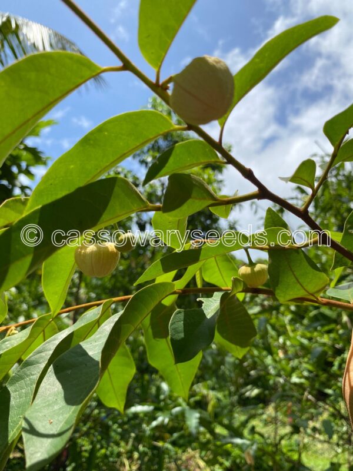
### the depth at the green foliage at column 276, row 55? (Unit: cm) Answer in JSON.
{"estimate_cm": 34.3}

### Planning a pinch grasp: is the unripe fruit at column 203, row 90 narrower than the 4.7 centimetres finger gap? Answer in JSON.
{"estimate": true}

